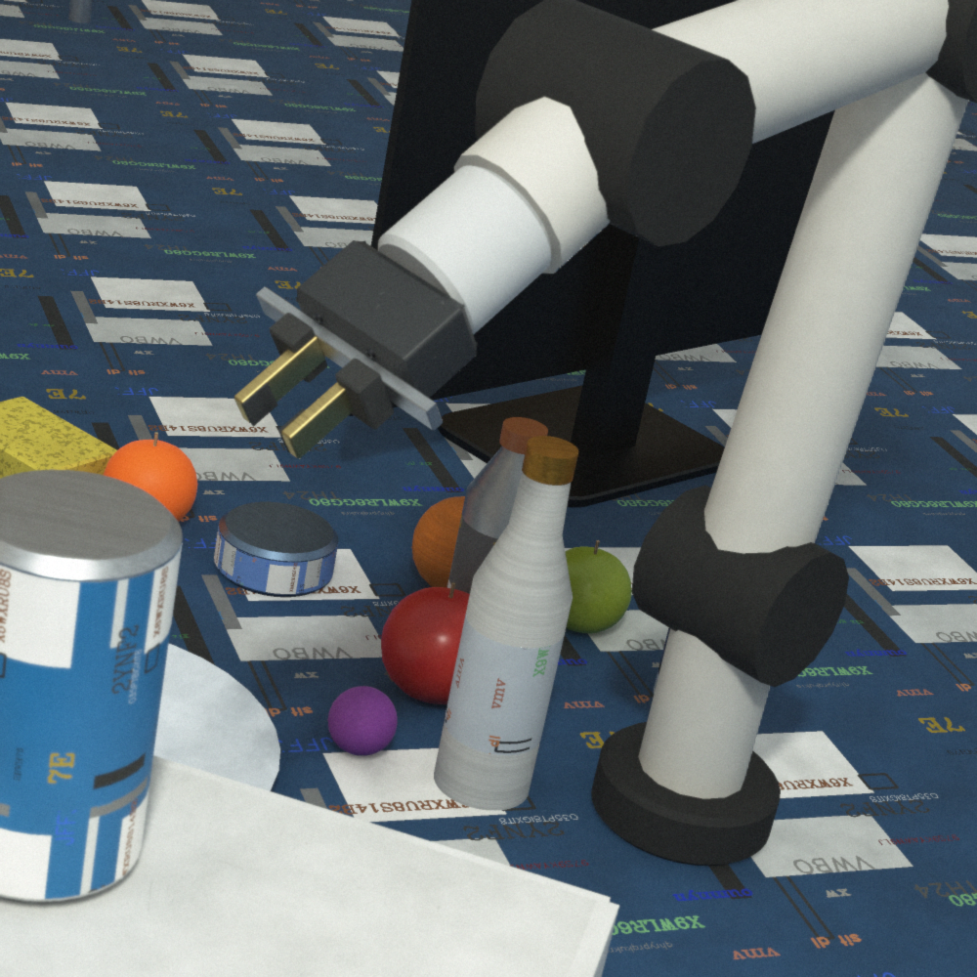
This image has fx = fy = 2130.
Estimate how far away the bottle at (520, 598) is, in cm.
132.6
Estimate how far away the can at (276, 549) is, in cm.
147.3
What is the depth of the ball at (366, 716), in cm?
129.7
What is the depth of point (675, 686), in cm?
126.1
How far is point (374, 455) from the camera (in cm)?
171.7
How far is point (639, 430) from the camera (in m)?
1.839
